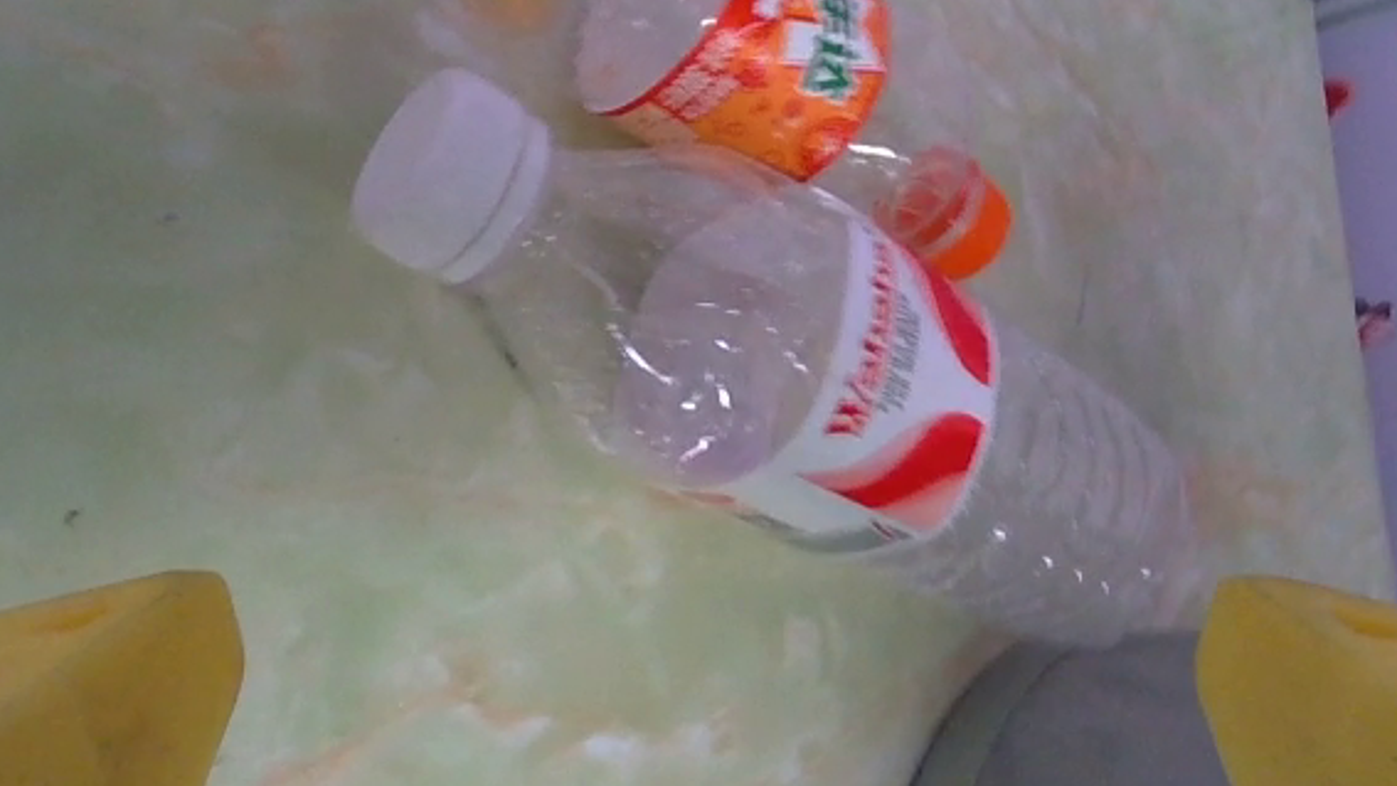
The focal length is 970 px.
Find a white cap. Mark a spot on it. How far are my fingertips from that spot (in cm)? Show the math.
Where the fingertips would meet: pixel (715, 565), depth ≈ 9.5 cm
White cap: pixel (449, 183), depth ≈ 14.4 cm
Ahead = object depth − fingertip depth = 14.4 − 9.5 = 4.9 cm
Right of the fingertips ≈ -3.9 cm
Down from the fingertips ≈ -4.2 cm
Straight-line distance = √(ahead² + right² + down²) = √(4.9² + (-3.9)² + (-4.2)²) = 7.5 cm
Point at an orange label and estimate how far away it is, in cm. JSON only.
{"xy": [784, 80], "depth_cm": 18.7}
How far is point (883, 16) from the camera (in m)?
0.206
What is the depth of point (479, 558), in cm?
18.3
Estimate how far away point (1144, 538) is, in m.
0.233
